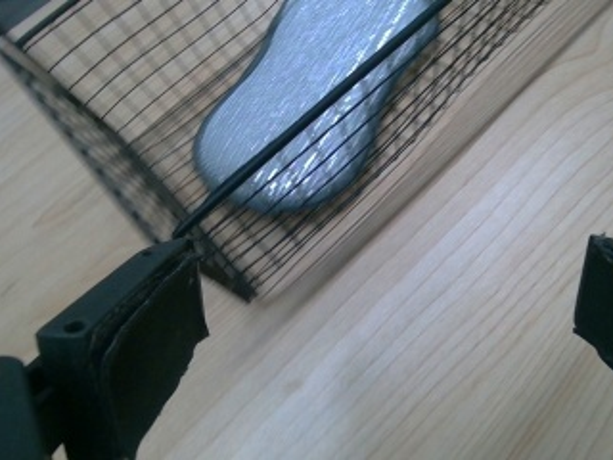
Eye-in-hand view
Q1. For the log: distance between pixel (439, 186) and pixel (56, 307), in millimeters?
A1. That's roughly 214 millimeters.

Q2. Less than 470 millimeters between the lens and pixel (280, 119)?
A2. Yes.

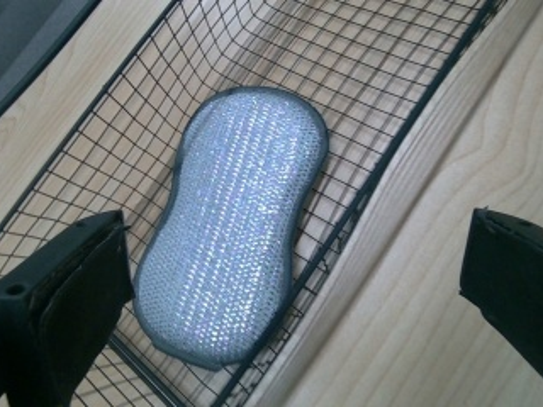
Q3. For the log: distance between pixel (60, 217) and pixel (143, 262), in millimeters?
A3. That's roughly 94 millimeters.

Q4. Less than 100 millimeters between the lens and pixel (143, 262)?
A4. No.

